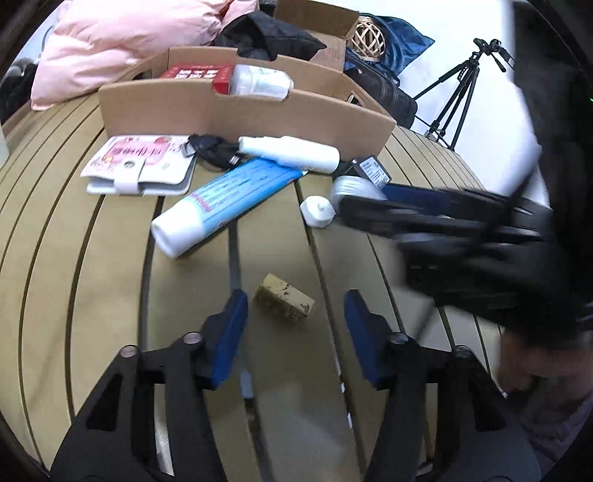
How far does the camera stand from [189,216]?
120 mm

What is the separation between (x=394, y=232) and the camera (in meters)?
0.086

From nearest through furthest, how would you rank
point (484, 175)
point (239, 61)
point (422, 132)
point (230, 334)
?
point (230, 334) → point (239, 61) → point (422, 132) → point (484, 175)

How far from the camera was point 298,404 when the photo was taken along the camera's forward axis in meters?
0.101

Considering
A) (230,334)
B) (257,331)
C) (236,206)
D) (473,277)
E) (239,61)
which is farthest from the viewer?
(239,61)

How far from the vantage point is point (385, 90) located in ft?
1.223

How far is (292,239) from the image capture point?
16.5cm

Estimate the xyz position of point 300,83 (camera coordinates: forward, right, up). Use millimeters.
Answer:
(325, 10, 259)

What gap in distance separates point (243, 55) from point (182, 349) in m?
0.427

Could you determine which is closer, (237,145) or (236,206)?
(236,206)

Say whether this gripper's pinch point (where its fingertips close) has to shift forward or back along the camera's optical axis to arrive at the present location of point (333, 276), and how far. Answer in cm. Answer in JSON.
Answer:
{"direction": "forward", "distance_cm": 2.7}

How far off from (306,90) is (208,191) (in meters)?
0.309

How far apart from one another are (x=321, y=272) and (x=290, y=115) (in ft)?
0.462

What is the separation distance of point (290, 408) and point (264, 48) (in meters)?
0.474

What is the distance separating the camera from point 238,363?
107 millimetres

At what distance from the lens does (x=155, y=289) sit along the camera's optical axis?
0.377 ft

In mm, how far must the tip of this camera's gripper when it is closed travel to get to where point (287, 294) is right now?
9

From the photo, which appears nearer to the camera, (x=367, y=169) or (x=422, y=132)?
(x=367, y=169)

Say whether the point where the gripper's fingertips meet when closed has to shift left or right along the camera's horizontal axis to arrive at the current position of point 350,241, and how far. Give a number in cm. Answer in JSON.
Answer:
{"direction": "right", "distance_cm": 4.5}

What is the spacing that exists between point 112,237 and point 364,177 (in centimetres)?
20.6

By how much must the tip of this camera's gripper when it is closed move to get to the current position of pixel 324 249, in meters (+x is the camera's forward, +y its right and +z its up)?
(0.038, 0.022, 0.025)

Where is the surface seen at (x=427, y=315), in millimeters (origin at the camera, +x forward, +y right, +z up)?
(161, 112, -67)

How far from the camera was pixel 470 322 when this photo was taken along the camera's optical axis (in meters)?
0.169

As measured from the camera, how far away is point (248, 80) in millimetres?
243

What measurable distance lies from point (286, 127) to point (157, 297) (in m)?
0.179

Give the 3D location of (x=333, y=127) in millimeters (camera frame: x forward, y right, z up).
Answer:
(205, 38, 107)

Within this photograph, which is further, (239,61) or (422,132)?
(422,132)
